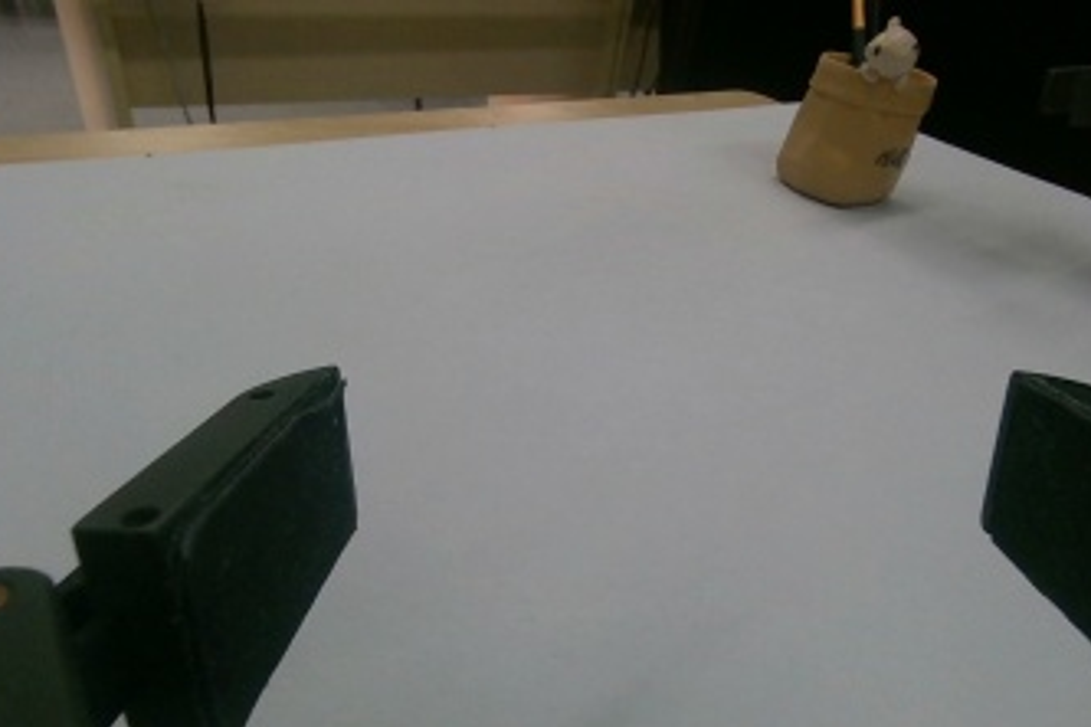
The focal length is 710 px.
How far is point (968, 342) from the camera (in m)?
0.33
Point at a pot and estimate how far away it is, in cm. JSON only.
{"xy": [853, 132], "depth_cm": 42.3}
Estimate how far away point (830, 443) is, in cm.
24.9
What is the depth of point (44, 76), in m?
2.23
